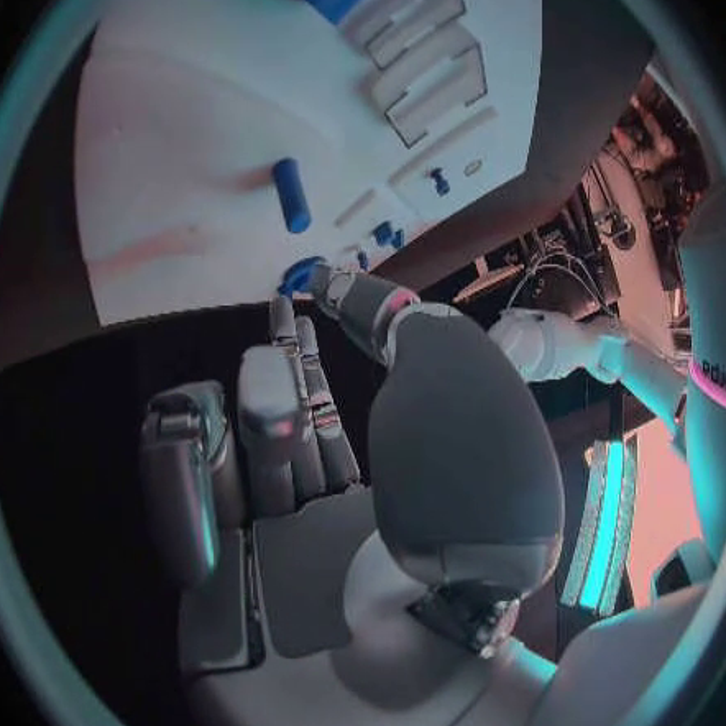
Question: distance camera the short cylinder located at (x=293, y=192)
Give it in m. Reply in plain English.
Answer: The short cylinder located at (x=293, y=192) appears at a camera distance of 0.113 metres.

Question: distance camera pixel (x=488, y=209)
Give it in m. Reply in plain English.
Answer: Pixel (x=488, y=209) appears at a camera distance of 0.320 metres.

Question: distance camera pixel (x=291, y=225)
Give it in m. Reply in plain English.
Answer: Pixel (x=291, y=225) appears at a camera distance of 0.115 metres.

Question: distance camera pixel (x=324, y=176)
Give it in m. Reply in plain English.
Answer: Pixel (x=324, y=176) appears at a camera distance of 0.153 metres.

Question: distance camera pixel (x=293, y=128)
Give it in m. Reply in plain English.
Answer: Pixel (x=293, y=128) appears at a camera distance of 0.104 metres.

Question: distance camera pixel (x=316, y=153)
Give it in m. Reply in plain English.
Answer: Pixel (x=316, y=153) appears at a camera distance of 0.129 metres.

